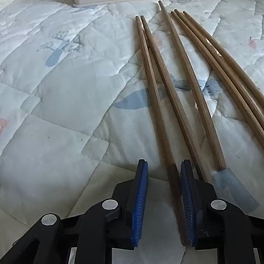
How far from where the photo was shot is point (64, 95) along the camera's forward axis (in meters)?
0.16

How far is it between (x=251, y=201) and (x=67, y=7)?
318 mm

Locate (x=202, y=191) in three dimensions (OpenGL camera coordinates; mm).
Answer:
(32, -28, -87)

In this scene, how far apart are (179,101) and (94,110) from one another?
2.62 inches

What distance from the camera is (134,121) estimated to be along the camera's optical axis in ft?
0.49

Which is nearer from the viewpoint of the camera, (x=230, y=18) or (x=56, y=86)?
(x=56, y=86)

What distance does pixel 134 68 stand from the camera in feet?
0.58

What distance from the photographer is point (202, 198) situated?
83 millimetres

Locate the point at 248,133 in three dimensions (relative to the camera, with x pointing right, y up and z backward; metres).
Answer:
(0.091, -0.002, -0.140)

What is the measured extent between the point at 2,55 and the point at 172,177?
23.1cm

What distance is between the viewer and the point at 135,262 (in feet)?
0.33

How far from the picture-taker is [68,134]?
145 millimetres

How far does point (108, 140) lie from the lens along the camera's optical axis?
0.467 feet

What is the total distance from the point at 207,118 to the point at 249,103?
46 millimetres

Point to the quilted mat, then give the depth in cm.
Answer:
(16, 100), 16.2 cm

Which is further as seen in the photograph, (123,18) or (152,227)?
(123,18)

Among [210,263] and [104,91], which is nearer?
[210,263]

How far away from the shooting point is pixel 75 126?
148mm
